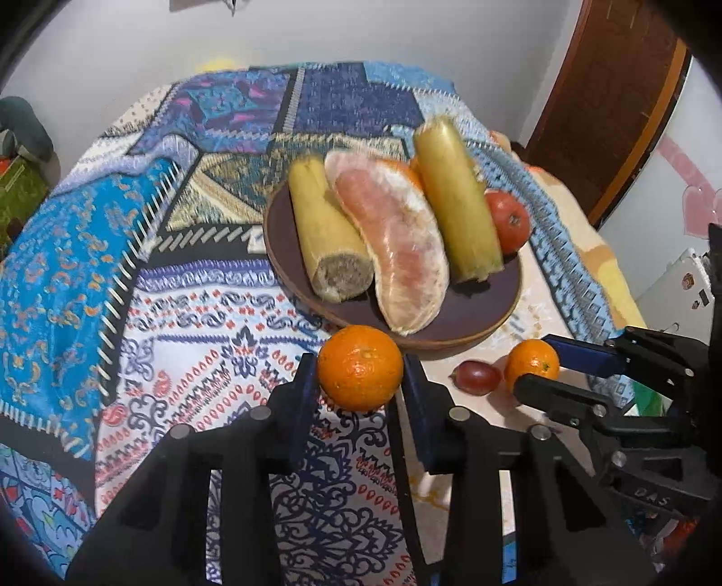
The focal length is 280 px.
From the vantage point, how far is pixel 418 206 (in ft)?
0.47

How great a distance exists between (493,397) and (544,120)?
2242mm

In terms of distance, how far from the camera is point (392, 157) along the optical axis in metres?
0.29

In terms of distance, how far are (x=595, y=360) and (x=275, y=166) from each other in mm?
305

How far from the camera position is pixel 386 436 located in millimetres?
127

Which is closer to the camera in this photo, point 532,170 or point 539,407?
point 539,407

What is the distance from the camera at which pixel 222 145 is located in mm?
253

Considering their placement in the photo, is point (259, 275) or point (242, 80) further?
point (242, 80)

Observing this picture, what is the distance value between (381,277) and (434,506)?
0.12 meters

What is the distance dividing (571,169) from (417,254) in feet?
6.78

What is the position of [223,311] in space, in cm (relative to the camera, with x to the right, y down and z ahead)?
(-8.0, 1.2, 14.7)

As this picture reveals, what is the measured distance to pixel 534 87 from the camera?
1284 millimetres

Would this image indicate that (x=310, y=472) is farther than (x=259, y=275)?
No

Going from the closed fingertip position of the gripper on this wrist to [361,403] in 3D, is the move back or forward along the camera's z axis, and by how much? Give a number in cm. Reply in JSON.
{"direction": "back", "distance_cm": 2.7}

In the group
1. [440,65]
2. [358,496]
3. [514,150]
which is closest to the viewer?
[358,496]

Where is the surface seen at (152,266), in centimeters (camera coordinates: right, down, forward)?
(-14.9, -1.7, 15.5)

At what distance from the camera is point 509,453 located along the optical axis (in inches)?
2.38

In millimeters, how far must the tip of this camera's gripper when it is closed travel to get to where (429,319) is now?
45

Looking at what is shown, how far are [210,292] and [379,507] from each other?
0.499 feet

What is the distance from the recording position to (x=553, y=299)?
20.3cm

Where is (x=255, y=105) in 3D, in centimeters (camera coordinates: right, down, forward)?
(-15.2, -26.6, 31.3)

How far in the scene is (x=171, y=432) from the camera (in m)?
0.06

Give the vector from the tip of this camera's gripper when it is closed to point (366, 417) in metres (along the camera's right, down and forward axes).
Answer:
(0.003, 0.030, 0.001)

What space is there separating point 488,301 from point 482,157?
0.26 m

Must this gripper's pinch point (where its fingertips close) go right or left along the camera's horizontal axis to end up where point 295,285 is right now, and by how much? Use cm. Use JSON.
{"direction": "left", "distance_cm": 3.5}

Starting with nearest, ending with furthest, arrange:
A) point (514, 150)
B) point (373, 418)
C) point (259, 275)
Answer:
point (373, 418)
point (259, 275)
point (514, 150)

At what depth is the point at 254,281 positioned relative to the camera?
0.530 feet
